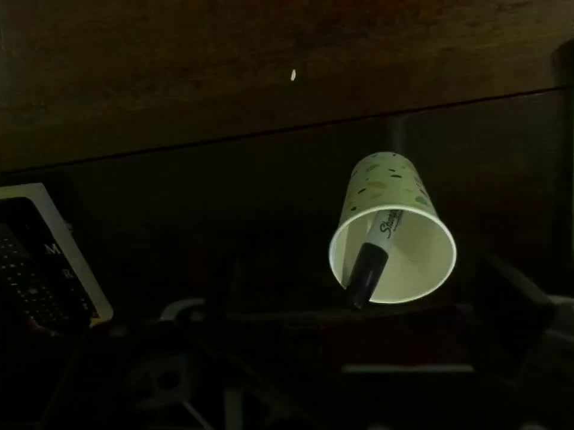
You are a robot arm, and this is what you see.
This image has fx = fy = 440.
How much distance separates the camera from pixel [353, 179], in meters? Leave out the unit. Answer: 0.373
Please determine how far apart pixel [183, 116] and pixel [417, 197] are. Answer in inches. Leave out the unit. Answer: 8.7
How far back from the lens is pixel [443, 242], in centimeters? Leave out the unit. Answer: 30.8
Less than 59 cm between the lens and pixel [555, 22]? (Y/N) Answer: Y
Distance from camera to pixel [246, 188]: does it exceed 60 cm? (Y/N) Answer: N
